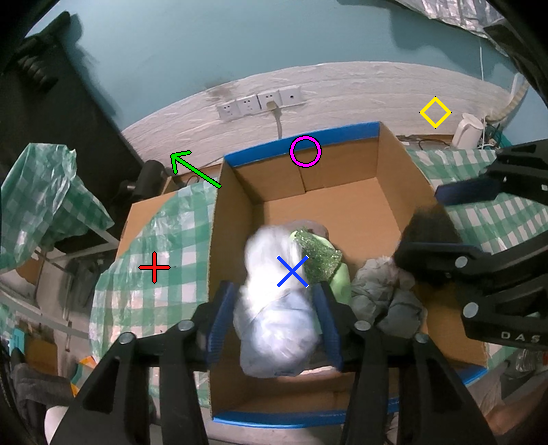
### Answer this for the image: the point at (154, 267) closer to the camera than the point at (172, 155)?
yep

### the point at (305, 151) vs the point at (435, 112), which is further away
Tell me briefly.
Looks like the point at (435, 112).

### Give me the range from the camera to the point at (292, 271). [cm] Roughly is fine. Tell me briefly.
The point at (292, 271) sits about 11 centimeters away.

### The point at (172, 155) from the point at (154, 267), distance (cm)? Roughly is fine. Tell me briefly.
It comes to 76 centimeters.

